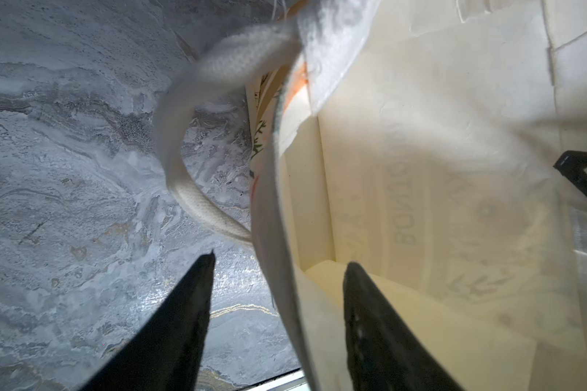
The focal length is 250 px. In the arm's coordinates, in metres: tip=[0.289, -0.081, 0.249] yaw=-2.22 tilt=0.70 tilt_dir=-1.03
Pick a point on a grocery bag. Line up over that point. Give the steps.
Grocery bag: pixel (428, 77)
Spot straight below the gripper: (283, 302)
Gap right in the picture ≈ 0.172 m
Gap up in the picture ≈ 0.151 m
Picture right, in the arm's axes = (cos(yaw), sin(yaw)) = (cos(-2.22), sin(-2.22)) = (-0.605, -0.797)
Picture up, in the arm's axes = (-sin(yaw), cos(yaw)) = (0.797, -0.605)
Move = gap right · picture right + gap up · picture up = 0.172 · (-0.605, -0.797) + 0.151 · (0.797, -0.605) = (0.016, -0.228) m
New position = tip + move = (0.289, -0.081) + (0.016, -0.228) = (0.305, -0.309) m
Length of the move = √(0.016² + (-0.228)²) = 0.229 m
Lined up already (within 0.02 m)? 0.229 ≥ 0.02, so no
